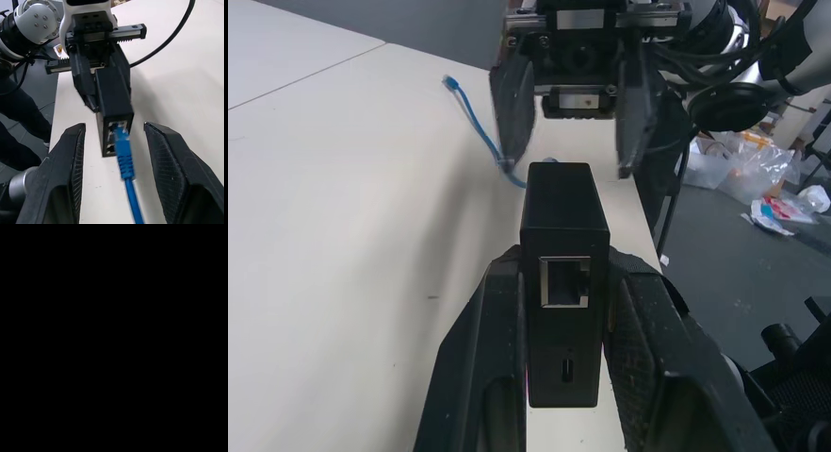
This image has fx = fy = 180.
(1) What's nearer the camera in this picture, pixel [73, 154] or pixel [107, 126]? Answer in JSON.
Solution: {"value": "pixel [73, 154]"}
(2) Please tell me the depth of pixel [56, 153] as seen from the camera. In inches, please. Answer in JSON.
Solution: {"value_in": 3}
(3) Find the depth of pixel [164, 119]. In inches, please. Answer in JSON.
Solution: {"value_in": 9}
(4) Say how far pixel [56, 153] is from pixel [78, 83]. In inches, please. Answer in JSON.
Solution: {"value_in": 3}
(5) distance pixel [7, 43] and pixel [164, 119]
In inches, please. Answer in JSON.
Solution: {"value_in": 9}
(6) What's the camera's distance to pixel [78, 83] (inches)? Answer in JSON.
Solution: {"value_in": 5}
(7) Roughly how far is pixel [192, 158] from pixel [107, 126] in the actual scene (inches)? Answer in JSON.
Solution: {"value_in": 2}
